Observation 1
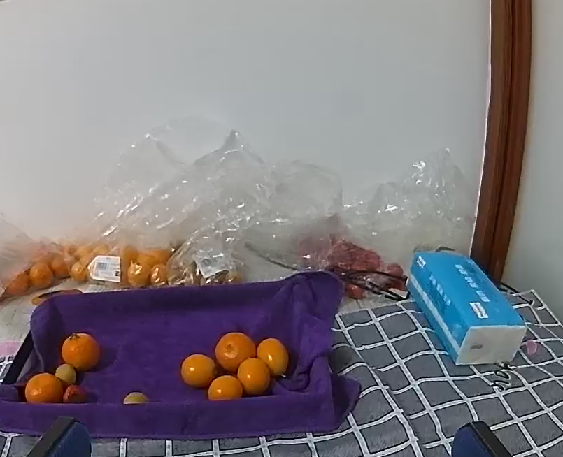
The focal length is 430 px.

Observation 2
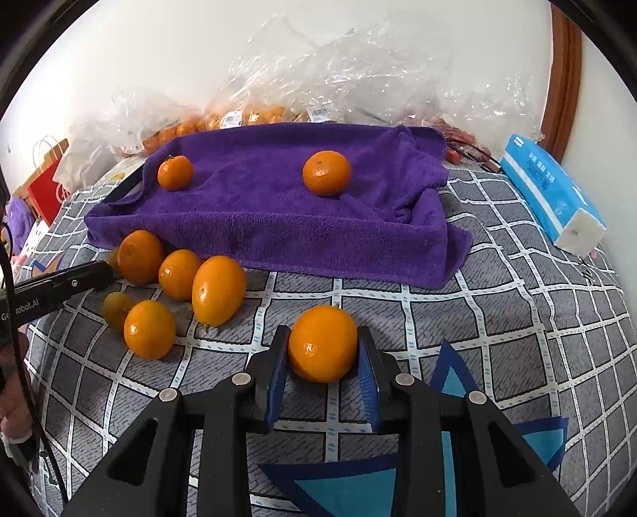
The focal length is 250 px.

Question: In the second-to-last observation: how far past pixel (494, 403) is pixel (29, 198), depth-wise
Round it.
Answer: The gap is 28 centimetres.

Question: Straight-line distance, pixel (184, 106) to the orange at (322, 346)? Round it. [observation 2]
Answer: Estimated: 50 centimetres.

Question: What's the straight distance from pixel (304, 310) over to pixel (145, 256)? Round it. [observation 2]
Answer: 12 centimetres

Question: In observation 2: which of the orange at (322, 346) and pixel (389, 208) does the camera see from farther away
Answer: It's pixel (389, 208).

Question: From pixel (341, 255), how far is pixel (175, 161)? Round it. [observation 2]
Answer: approx 21 centimetres

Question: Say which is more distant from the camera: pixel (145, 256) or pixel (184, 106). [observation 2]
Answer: Pixel (184, 106).

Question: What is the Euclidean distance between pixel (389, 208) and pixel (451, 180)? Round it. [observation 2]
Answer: They're about 12 centimetres apart.

